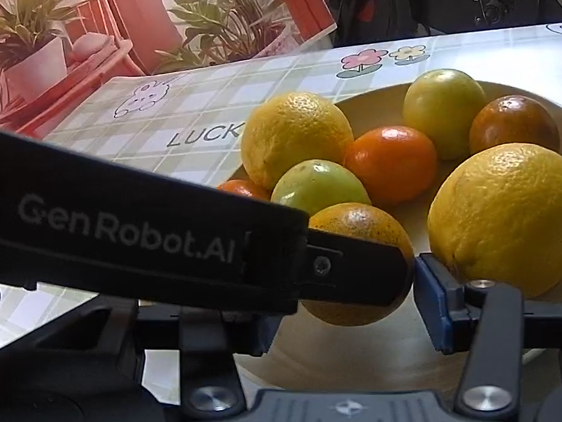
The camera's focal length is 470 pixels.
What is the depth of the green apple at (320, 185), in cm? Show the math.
Physical size ≈ 3.5 cm
Edge pixels: (271, 195), (357, 178)
Size in pixels = √((357 - 271)² + (195 - 178)²) = 88 px
Depth = focal length · physical size / size in pixels = 470 · 3.5 / 88 = 18.7 cm
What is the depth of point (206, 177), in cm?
30.2
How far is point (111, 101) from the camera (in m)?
0.501
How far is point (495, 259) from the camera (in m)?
0.134
